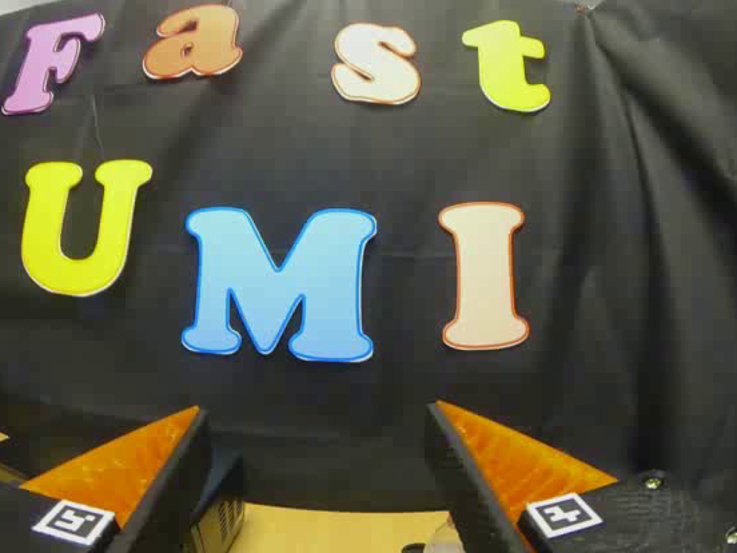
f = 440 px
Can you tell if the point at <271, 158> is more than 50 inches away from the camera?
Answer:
No.
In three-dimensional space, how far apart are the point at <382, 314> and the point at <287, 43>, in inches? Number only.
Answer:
25.0
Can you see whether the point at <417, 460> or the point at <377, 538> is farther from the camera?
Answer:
point at <417, 460>
